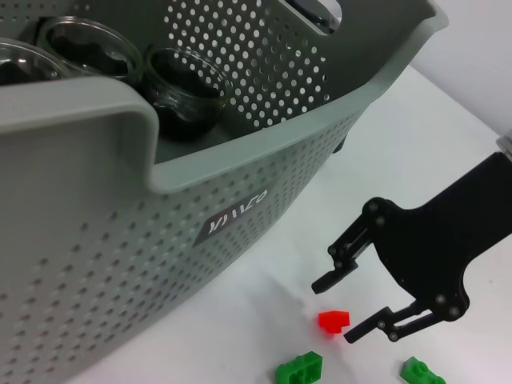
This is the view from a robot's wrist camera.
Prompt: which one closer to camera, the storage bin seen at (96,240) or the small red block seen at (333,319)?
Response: The storage bin, I think.

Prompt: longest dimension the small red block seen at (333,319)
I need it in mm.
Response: Around 21 mm, longest side.

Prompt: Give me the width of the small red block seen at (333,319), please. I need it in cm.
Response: About 1.5 cm across.

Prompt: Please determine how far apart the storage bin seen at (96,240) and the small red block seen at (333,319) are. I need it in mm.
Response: Roughly 231 mm.

